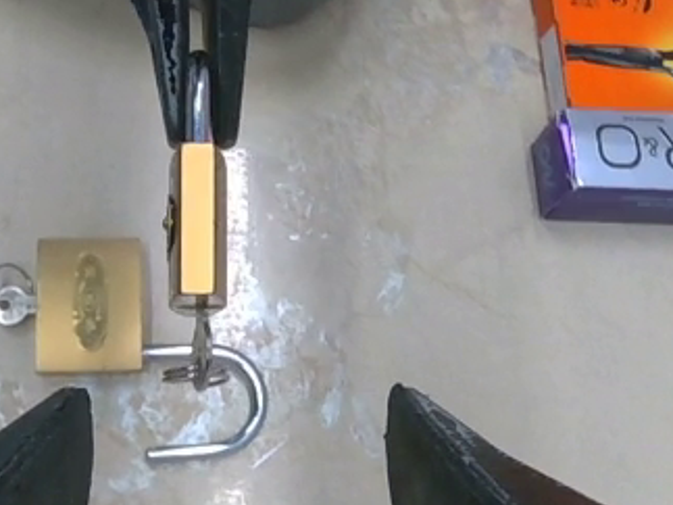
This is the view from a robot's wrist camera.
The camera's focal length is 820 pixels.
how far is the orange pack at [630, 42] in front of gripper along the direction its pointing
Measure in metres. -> 0.335
